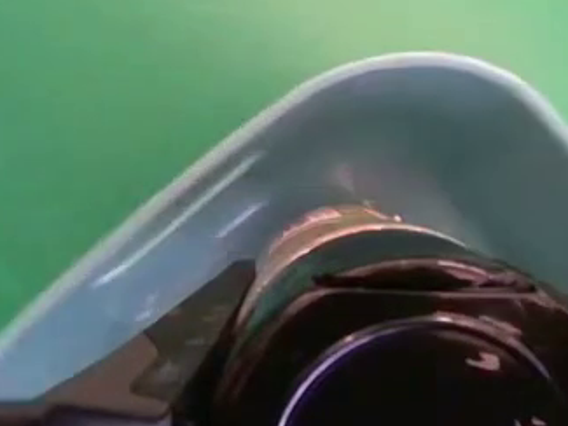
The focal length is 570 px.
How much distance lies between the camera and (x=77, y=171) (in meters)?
0.190

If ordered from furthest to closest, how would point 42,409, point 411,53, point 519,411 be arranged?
1. point 411,53
2. point 519,411
3. point 42,409

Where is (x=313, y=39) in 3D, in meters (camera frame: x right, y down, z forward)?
(0.010, -0.057, 0.182)

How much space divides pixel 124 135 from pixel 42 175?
0.099 feet

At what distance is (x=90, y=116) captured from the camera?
0.188m

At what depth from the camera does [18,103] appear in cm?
18.8

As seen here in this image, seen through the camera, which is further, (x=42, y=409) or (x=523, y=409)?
(x=523, y=409)

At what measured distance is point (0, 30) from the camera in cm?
18.5

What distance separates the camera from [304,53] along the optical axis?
183mm

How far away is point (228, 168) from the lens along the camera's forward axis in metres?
0.168

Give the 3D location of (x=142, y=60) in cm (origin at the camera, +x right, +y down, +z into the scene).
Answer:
(-4.6, -5.0, 18.5)

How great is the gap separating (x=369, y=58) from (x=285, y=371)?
0.141 m

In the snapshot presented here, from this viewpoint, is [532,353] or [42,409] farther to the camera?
[532,353]

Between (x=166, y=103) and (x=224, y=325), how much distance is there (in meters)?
0.125

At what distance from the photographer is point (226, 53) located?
18.4 centimetres

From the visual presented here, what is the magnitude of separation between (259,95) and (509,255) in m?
0.094

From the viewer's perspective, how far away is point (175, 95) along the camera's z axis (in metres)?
0.186
